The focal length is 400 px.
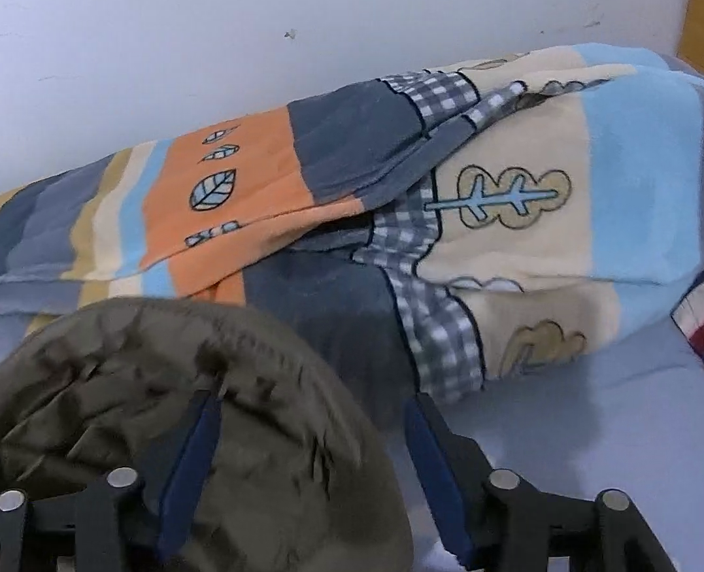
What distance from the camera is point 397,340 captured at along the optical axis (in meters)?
0.298

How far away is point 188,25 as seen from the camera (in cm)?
49.0

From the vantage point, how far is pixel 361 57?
1.892 ft

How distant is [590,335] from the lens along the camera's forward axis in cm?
29.6

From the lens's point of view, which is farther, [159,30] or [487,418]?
[159,30]

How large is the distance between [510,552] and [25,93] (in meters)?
0.850

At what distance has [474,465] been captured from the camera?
0.082 m

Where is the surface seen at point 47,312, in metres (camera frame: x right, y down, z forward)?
(-0.290, 0.025, 0.304)

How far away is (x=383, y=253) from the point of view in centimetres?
34.1

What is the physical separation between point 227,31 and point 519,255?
20.93 inches

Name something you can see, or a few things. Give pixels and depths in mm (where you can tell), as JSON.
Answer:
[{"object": "rolled patterned blanket", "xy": [383, 203], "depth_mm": 349}, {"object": "hood", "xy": [89, 399]}]

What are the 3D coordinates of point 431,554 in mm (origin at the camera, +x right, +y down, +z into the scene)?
(64, 197, 246)

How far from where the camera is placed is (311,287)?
33.2 centimetres

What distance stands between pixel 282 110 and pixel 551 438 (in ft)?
1.541

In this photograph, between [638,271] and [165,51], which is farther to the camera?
[165,51]

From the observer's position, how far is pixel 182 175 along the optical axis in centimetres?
39.1

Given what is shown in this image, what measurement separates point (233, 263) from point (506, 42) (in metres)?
0.596

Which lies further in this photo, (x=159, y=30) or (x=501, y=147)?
(x=159, y=30)
